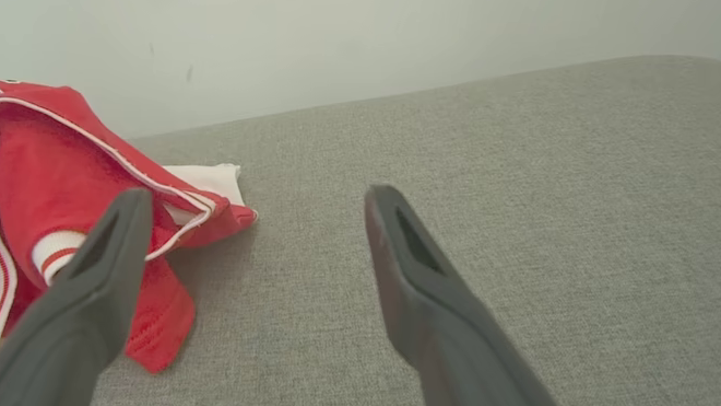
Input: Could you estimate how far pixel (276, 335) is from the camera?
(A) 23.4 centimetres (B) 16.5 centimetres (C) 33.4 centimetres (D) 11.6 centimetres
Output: A
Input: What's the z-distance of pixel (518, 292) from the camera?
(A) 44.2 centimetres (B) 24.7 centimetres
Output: B
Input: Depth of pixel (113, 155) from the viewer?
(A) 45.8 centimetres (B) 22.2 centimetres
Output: B
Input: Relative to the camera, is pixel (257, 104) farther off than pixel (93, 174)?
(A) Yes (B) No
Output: A
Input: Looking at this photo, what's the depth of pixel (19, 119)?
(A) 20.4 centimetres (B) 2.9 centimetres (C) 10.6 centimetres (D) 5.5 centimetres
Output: A
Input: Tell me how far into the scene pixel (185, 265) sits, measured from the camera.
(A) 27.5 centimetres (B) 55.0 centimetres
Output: A
